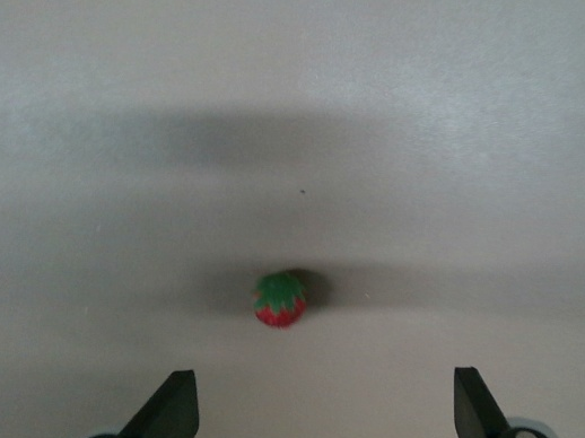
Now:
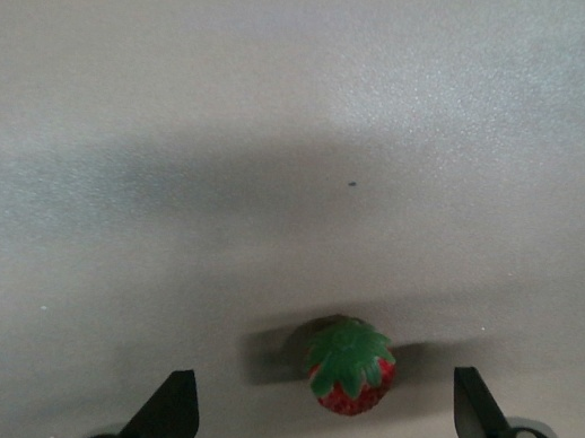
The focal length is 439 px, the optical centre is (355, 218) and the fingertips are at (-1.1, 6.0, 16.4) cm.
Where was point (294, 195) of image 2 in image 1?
[268, 165]
